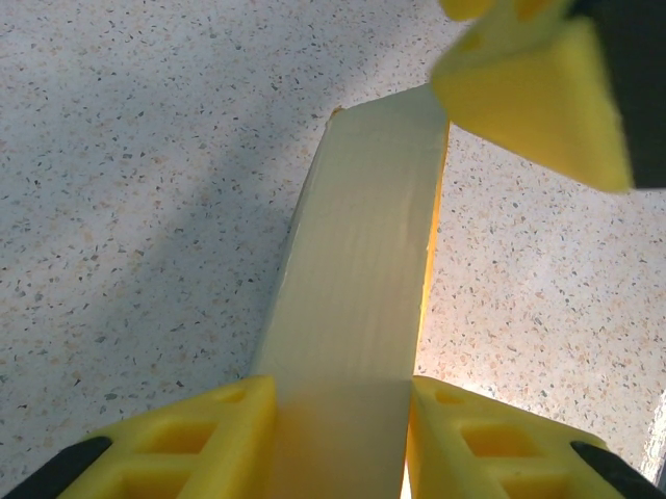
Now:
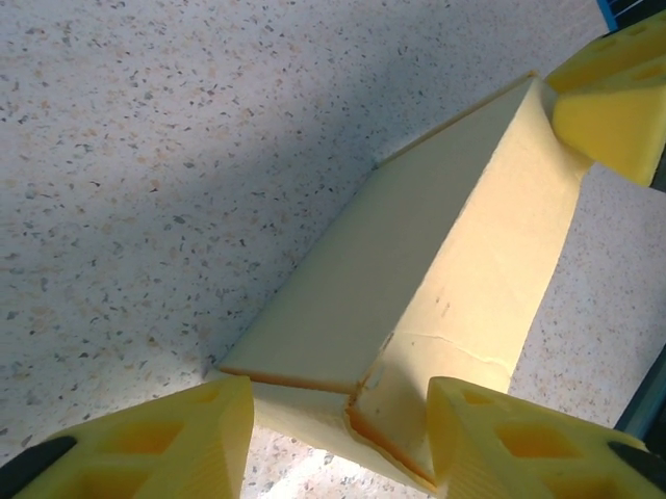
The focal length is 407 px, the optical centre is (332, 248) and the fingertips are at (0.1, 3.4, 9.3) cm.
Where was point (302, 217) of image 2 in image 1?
[230, 325]
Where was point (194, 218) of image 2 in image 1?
[124, 387]
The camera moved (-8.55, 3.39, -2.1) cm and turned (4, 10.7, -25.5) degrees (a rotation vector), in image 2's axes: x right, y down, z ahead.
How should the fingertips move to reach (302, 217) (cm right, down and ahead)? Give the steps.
Match in image 1: (230, 325)
Lens distortion: small
Without the rotation = (230, 325) rotated by (-4, -10.7, 25.5) degrees = (112, 287)
Shift in x = 112 - 302 = -190 px
Pixels from centre = 112 - 332 = -220 px
Depth = (focal length * move right - pixels from centre * move ahead) / shift = (407 * (-8.55) - (-220) * (-2.1)) / (-190) = (-3479.85 - 462) / (-190) = -3941.85 / (-190) = 20.7 cm
Right of the camera = (x - centre x) * depth / focal length = (302 - 332) * 20.7 / 407 = -1.5 cm
Down from the camera = (y - centre y) * depth / focal length = (217 - 248) * 20.7 / 407 = -1.6 cm
From the fingertips = (right, down, depth) - fingertips = (-1.5, -1.6, 20.7) - (0.1, 3.4, 9.3) = (-1.6, -5.0, 11.4) cm
Between the fingers? no
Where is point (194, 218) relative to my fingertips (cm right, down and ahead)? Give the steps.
Match in image 1: (124, 387)
Lens distortion: small
Without the rotation = (124, 387) rotated by (-4, -10.7, 25.5) degrees = (-43, 301)
Shift in x = -43 - 194 = -237 px
Pixels from centre = -43 - 332 = -375 px
Depth = (focal length * move right - pixels from centre * move ahead) / shift = (407 * (-8.55) - (-375) * (-2.1)) / (-237) = (-3479.85 - 787.5) / (-237) = -4267.35 / (-237) = 18.0 cm
Right of the camera = (x - centre x) * depth / focal length = (194 - 332) * 18.0 / 407 = -6.1 cm
Down from the camera = (y - centre y) * depth / focal length = (218 - 248) * 18.0 / 407 = -1.3 cm
From the fingertips = (right, down, depth) - fingertips = (-6.1, -1.3, 18.0) - (0.1, 3.4, 9.3) = (-6.2, -4.7, 8.7) cm
Between the fingers? no
